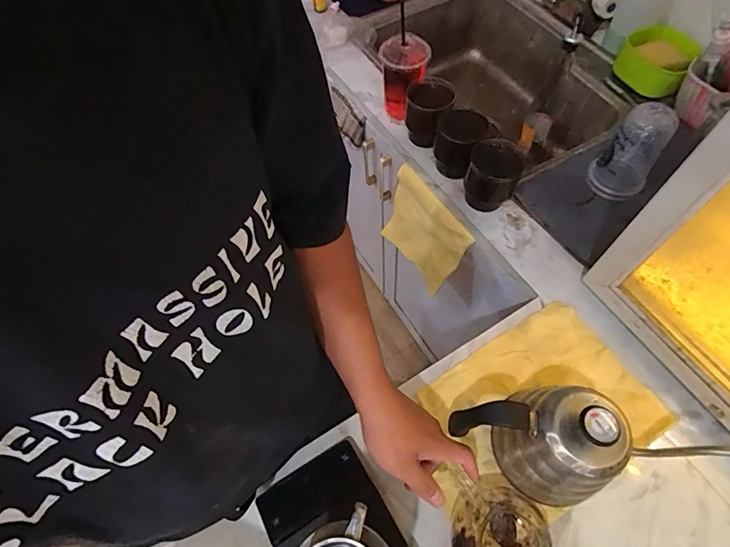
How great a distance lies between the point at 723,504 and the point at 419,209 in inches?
23.53

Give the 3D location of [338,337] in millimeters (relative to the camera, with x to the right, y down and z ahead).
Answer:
(-27, 65, 424)

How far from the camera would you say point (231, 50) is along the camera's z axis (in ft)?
1.019

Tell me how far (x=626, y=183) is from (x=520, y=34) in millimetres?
562

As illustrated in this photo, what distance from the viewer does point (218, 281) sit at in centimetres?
25.6

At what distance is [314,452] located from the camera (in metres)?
0.536

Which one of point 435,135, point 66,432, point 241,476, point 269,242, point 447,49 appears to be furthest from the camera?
point 447,49

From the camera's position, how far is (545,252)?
25.95 inches

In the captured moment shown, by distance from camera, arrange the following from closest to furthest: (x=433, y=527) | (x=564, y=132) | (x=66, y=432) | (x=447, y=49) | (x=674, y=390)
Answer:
(x=66, y=432) < (x=433, y=527) < (x=674, y=390) < (x=564, y=132) < (x=447, y=49)

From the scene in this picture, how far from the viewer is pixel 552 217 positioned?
2.245 ft

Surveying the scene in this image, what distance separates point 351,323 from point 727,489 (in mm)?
491

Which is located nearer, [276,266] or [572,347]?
[276,266]

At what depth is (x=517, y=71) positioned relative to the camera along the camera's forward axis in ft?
3.494

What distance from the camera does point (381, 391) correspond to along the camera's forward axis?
41.9cm

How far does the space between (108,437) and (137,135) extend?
9.56 inches

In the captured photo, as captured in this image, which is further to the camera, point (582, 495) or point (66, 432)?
point (582, 495)

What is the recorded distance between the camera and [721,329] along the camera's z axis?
1.515ft

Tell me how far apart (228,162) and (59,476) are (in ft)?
0.833

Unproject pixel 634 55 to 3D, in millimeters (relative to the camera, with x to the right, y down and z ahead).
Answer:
(520, -420, 811)

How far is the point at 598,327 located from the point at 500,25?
82.7 centimetres

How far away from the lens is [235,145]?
0.358 m

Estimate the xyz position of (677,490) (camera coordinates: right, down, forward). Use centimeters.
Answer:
(37.0, 25.7, 49.8)

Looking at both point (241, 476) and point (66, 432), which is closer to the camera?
point (66, 432)
